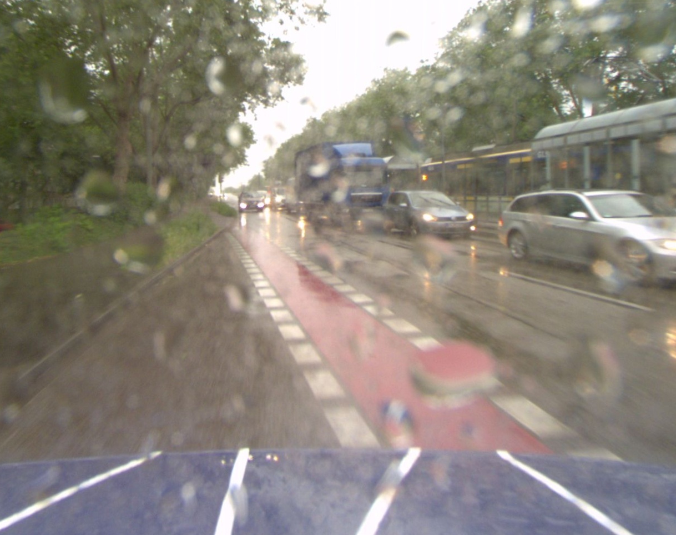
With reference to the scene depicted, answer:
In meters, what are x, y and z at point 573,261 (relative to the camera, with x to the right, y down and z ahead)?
(3.82, -0.17, 9.52)

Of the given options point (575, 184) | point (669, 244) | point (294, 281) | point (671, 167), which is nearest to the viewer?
point (669, 244)

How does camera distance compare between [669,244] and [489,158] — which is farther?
[489,158]

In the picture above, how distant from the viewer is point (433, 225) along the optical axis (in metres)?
15.3

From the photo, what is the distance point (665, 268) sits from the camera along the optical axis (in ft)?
25.8

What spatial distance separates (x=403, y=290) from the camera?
28.3 ft

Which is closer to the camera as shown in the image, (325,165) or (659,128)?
(659,128)

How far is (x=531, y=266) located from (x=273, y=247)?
22.8 feet

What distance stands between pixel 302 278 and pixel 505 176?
14.3m

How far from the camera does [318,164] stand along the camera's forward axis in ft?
81.6

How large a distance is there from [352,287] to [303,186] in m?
20.5

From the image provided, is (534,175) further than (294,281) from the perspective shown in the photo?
Yes

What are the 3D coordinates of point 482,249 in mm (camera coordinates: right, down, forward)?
(3528, -543, 14010)

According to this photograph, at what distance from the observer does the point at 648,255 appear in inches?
317

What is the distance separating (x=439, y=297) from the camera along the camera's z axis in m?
8.09

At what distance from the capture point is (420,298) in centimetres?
801

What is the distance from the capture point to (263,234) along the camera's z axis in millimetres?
19040

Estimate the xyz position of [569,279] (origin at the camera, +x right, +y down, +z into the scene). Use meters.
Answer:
(3.82, 0.13, 9.70)

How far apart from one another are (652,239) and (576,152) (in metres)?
7.96

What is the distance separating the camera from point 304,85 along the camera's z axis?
2806cm

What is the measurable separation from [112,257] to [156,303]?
5180mm

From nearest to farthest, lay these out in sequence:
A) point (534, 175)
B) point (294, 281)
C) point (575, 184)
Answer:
point (294, 281) < point (575, 184) < point (534, 175)

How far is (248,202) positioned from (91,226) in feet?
82.3
